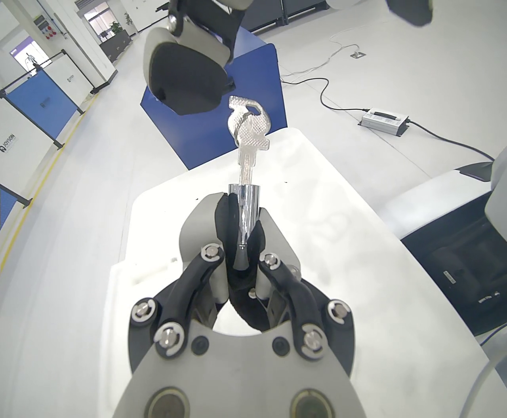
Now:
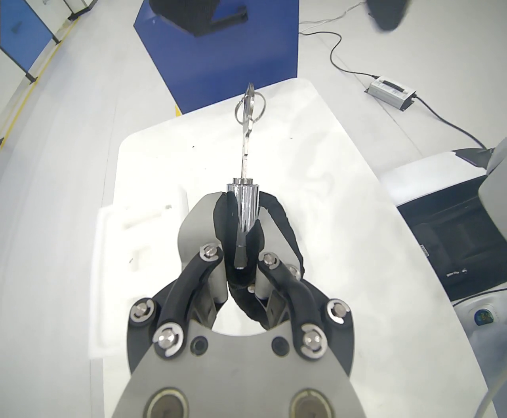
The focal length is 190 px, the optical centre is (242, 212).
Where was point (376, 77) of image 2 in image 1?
[367, 110]
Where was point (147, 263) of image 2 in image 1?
hidden
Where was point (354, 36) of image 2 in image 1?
[340, 78]
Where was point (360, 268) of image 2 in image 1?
[371, 310]
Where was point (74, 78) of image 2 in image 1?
[97, 143]
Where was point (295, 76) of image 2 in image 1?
[285, 125]
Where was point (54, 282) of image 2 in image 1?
[71, 337]
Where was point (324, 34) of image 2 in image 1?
[312, 80]
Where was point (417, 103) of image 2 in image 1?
[412, 127]
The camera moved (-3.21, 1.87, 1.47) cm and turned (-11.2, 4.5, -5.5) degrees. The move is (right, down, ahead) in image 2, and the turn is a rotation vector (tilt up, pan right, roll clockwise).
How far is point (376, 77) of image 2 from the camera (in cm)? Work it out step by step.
Match in image 1: (367, 110)
Lens distortion: too large to triangulate
Depth by eye: about 128.0 cm
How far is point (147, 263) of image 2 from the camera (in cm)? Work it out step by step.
Match in image 1: hidden, so can't triangulate
Depth by eye: about 35.9 cm
